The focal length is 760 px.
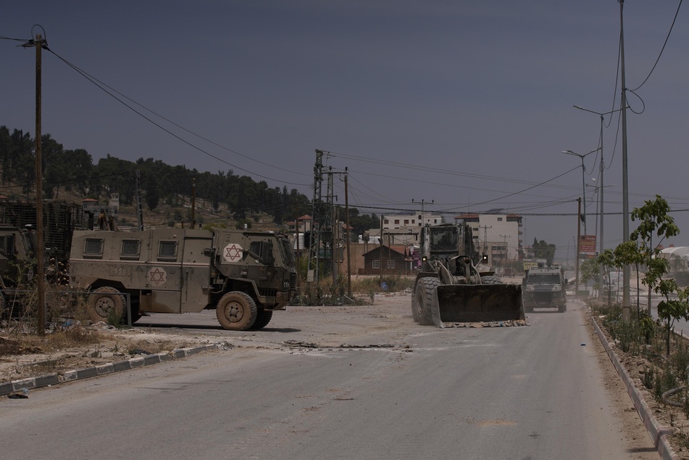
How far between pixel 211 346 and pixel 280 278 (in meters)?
6.08

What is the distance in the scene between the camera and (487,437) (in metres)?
8.23

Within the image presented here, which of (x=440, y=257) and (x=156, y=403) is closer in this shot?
(x=156, y=403)

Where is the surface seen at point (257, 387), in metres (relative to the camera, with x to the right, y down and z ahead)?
(-1.34, 2.42, 11.72)

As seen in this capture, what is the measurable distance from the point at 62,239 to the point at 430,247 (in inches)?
527

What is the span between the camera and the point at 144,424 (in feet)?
28.5

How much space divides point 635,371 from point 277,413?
714cm

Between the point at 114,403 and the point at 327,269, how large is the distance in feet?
194

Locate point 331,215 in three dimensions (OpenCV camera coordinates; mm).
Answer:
(-862, -934, 50375)

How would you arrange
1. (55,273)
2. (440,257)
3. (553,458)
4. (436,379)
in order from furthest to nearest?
(440,257) > (55,273) > (436,379) > (553,458)

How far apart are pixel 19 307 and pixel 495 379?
44.3 feet

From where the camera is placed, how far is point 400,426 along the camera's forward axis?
8.77 m

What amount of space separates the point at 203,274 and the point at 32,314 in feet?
18.8

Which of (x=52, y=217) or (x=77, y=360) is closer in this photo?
(x=77, y=360)

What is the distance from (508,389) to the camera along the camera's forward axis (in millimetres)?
11805

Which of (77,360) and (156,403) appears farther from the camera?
(77,360)

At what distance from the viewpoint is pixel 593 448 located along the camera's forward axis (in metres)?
7.77

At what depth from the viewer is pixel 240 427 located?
857 centimetres

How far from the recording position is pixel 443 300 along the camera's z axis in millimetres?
26344

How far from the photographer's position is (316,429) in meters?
8.58

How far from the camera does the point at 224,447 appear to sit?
7566mm

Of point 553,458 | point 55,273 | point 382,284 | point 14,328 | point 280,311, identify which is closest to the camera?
point 553,458

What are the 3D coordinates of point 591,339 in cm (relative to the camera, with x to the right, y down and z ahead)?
(733, 324, 2261)
